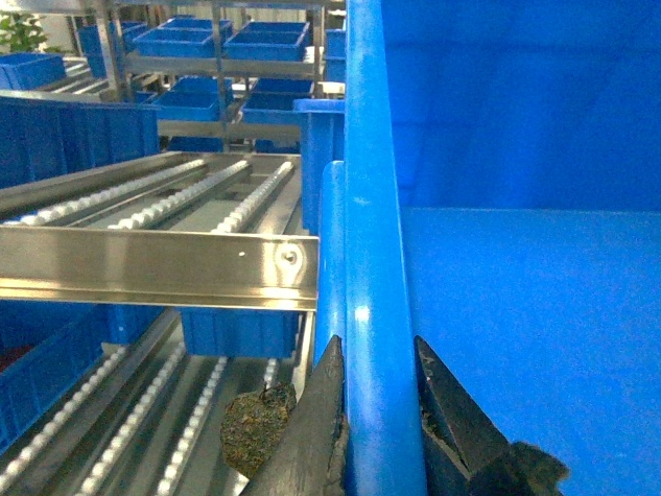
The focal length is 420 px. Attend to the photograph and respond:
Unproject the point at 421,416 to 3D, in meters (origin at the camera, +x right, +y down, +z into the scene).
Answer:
(0.018, 0.033, 0.082)

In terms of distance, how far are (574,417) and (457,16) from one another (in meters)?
0.222

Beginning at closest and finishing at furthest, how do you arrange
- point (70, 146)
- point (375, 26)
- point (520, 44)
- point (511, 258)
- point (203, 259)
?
point (375, 26)
point (520, 44)
point (511, 258)
point (203, 259)
point (70, 146)

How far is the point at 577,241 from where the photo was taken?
0.996ft

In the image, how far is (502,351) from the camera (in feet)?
0.847

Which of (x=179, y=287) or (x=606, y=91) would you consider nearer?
(x=606, y=91)

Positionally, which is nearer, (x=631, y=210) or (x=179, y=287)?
(x=631, y=210)

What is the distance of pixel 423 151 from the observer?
27.0 cm

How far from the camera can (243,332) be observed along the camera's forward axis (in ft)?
4.230

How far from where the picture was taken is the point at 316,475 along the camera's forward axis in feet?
0.210

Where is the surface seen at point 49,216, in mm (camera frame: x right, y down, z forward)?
(-425, -47, 653)

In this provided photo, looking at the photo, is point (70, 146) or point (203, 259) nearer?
point (203, 259)

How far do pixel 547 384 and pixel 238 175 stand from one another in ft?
3.605

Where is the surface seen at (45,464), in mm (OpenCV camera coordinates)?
(-597, 455, 891)

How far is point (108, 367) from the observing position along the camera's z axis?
1.141m

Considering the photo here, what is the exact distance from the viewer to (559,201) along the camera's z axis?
31.0cm

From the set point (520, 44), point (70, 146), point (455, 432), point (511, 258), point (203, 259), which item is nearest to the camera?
point (455, 432)

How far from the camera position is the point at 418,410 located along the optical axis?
82 millimetres

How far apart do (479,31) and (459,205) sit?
0.138 metres

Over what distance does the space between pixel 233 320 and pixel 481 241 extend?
1.057 metres

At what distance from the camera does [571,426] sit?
0.758 feet

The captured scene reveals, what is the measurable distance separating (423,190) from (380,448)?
248 mm

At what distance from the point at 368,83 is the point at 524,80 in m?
0.121
